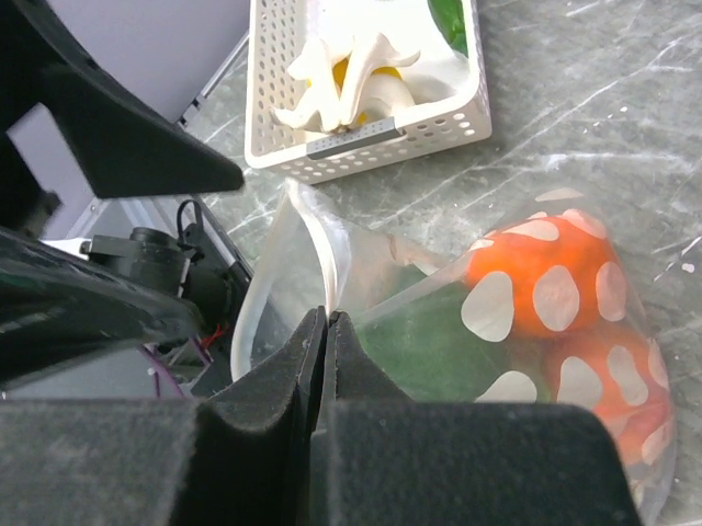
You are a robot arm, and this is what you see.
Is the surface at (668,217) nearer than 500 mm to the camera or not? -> yes
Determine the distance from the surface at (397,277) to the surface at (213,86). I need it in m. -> around 0.552 m
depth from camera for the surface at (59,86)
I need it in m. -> around 0.199 m
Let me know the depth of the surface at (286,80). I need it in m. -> around 0.493 m
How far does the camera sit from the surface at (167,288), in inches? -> around 15.8 in
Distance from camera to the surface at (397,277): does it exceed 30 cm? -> no
